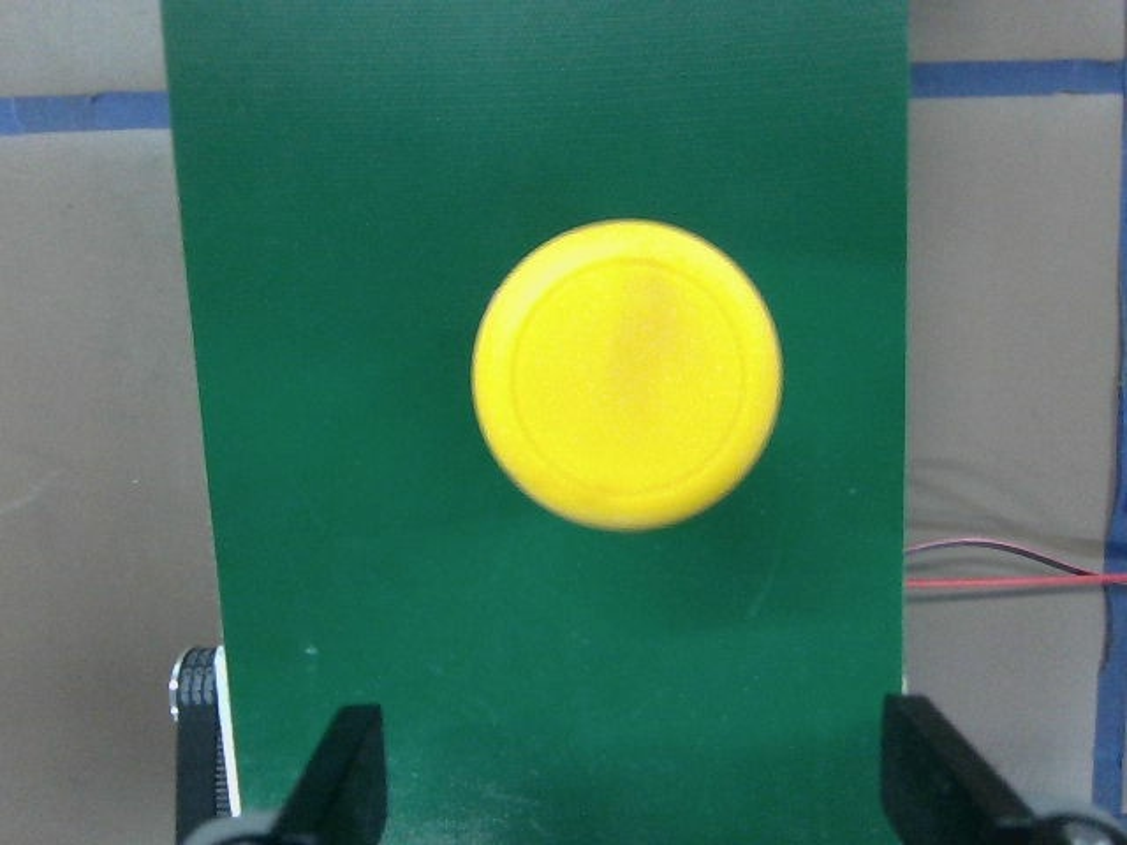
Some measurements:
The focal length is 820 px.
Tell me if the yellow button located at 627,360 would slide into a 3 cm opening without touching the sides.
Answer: no
